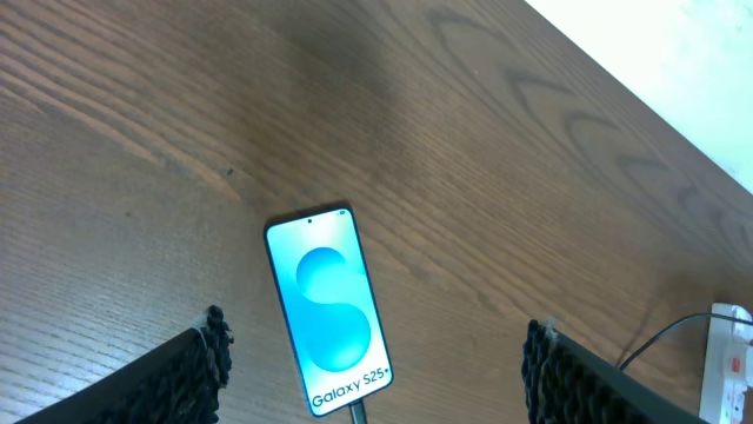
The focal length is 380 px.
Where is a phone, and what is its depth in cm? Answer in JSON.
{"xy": [314, 251], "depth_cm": 30.5}
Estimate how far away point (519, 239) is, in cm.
40.7
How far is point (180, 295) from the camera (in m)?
0.273
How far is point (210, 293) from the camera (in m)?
0.280
